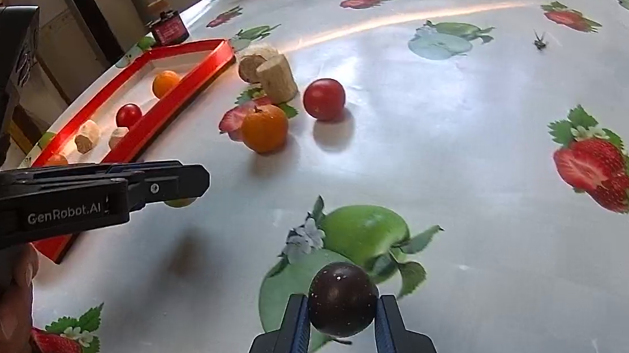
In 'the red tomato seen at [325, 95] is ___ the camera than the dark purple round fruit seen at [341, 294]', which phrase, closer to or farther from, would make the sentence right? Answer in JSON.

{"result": "farther from"}

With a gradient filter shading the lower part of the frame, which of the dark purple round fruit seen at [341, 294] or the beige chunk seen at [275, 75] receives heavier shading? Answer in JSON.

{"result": "the dark purple round fruit"}

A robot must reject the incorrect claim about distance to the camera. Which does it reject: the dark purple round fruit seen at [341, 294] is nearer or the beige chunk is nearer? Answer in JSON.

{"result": "the beige chunk is nearer"}

